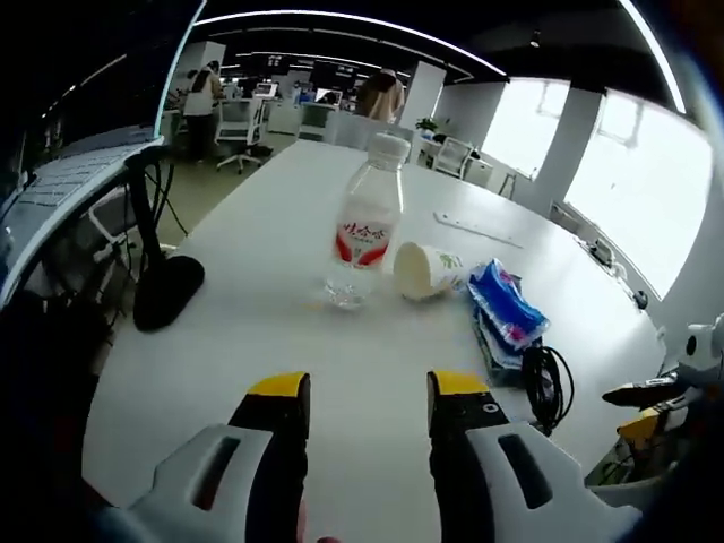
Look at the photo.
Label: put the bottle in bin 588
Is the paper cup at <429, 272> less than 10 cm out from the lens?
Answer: no
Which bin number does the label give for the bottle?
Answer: The label says the bottle goes in bin 588.
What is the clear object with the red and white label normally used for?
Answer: It is normally used for holding water or another drink.
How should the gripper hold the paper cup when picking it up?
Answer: Grip it gently so that its thin sides don't get crushed.
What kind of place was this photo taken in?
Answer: It looks like an open-plan office with desks and chairs.
